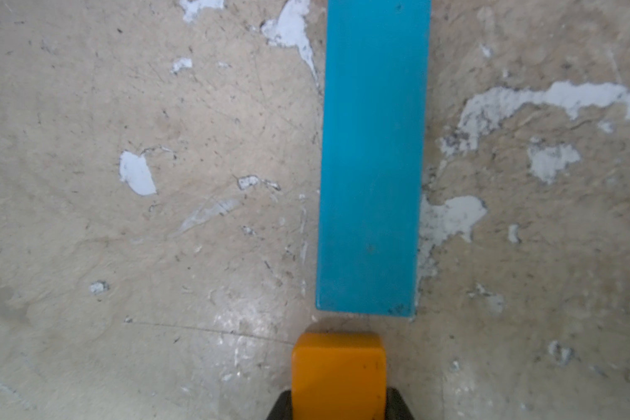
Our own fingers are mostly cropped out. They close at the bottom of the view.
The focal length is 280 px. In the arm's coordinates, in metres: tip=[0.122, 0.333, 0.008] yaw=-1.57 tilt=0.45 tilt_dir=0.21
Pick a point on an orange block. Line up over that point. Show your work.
Orange block: at (337, 362)
Going straight down, the gripper lands at: (337, 406)
Error right in the picture ≈ 0.001 m
Error up in the picture ≈ 0.018 m
Picture right, in the arm's axes = (cos(yaw), sin(yaw)) = (cos(-1.57), sin(-1.57)) = (0.001, -1.000)
Picture up, in the arm's axes = (-sin(yaw), cos(yaw)) = (1.000, 0.001)
Move = error right × picture right + error up × picture up = 0.001 × (0.001, -1.000) + 0.018 × (1.000, 0.001) = (0.018, -0.001) m
Goal = tip + move = (0.122, 0.333) + (0.018, -0.001) = (0.140, 0.332) m
Length of the move = √(0.018² + (-0.001)²) = 0.018 m
Lined up before moving (within 0.02 m)? 0.018 < 0.02, so yes
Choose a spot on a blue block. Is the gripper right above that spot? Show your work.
Blue block: at (376, 67)
Going straight down, the gripper lands at: (337, 406)
Error right in the picture ≈ 0.011 m
Error up in the picture ≈ 0.098 m
Picture right, in the arm's axes = (cos(yaw), sin(yaw)) = (cos(-1.57), sin(-1.57)) = (0.001, -1.000)
Picture up, in the arm's axes = (-sin(yaw), cos(yaw)) = (1.000, 0.001)
Move = error right × picture right + error up × picture up = 0.011 × (0.001, -1.000) + 0.098 × (1.000, 0.001) = (0.098, -0.011) m
Goal = tip + move = (0.122, 0.333) + (0.098, -0.011) = (0.220, 0.322) m
Length of the move = √(0.098² + (-0.011)²) = 0.099 m
Lined up (within 0.02 m)? 0.099 ≥ 0.02, so no
